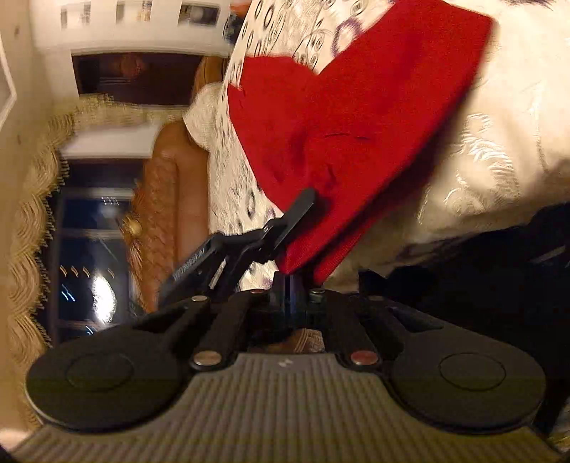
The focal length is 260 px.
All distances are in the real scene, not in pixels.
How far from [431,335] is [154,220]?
6.352ft

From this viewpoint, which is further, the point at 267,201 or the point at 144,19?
the point at 144,19

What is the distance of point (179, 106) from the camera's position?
2783mm

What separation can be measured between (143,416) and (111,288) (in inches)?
128.23

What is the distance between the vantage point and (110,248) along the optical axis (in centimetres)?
257.0

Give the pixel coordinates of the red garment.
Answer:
(356, 118)

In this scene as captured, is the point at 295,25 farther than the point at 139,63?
No

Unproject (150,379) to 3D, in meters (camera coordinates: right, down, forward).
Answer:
(-0.030, 0.035, 0.044)

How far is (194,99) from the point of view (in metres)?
1.615

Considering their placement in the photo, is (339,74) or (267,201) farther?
(267,201)

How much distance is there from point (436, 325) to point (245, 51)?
73.6 centimetres

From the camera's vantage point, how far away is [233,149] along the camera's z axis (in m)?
0.641

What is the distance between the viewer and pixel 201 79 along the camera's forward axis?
60.64 inches

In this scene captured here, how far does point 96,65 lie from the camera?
1941mm

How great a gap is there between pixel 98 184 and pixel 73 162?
1.430ft

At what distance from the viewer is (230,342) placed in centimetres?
6.2

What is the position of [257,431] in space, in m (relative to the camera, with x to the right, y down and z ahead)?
(-0.005, 0.038, 0.036)

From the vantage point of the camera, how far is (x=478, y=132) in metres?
0.103
